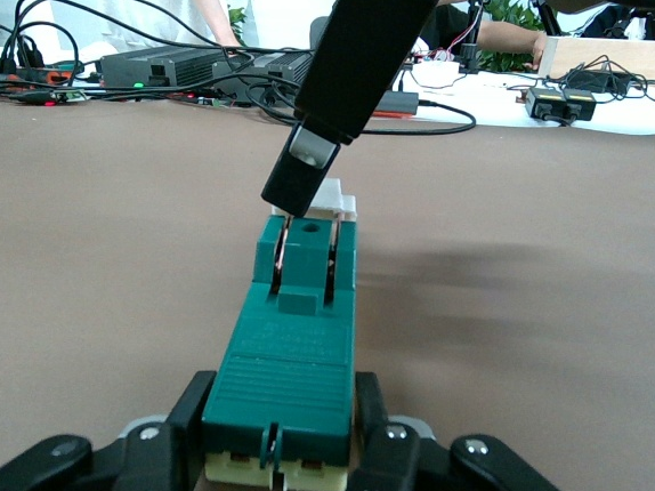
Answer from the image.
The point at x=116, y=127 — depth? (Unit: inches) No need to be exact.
20 in
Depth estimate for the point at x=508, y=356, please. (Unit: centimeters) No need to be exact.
20 cm
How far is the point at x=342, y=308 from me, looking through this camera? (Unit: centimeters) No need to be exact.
17 cm
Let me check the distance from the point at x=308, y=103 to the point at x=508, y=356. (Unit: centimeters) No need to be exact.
14 cm
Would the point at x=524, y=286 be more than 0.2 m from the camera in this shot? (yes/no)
Yes
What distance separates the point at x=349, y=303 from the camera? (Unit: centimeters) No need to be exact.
17 cm
